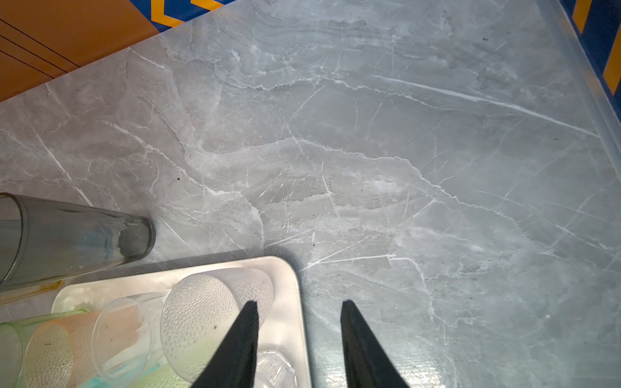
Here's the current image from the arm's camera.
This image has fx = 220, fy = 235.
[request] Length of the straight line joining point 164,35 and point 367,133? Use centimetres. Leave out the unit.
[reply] 39.6
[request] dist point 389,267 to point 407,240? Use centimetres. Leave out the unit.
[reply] 3.4
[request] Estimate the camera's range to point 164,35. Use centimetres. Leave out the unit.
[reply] 38.8
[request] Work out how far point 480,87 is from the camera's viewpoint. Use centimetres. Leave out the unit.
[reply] 25.1
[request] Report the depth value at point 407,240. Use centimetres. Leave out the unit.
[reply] 24.2
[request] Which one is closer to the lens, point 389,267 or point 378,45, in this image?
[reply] point 389,267
